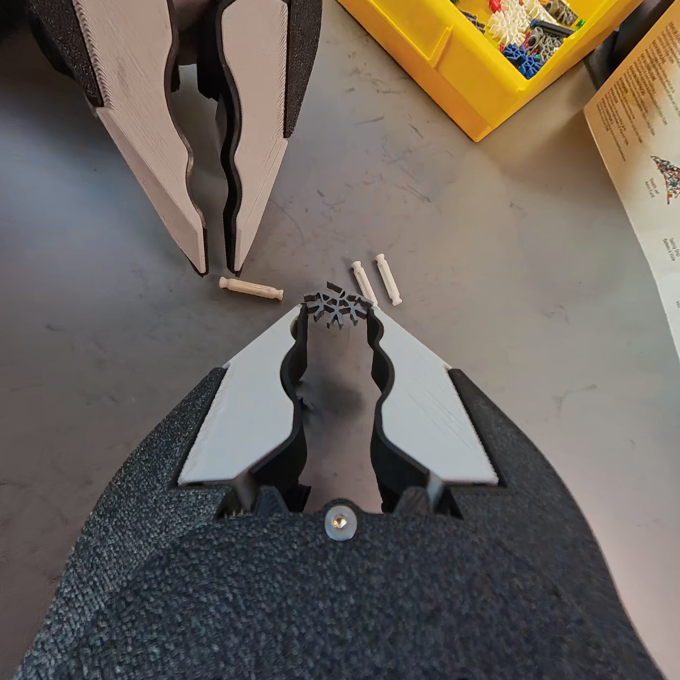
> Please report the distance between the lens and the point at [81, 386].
The depth is 128 mm.
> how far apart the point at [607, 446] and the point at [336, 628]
That's roughly 235 mm.
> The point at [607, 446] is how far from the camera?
The depth is 190 mm.
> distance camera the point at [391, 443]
Close to 70 mm.
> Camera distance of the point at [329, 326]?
The point at [329, 326] sits about 154 mm away.
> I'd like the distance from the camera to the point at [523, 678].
It's about 37 mm away.
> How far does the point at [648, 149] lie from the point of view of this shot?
236 mm from the camera.
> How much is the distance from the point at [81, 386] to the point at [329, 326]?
Just about 117 mm.
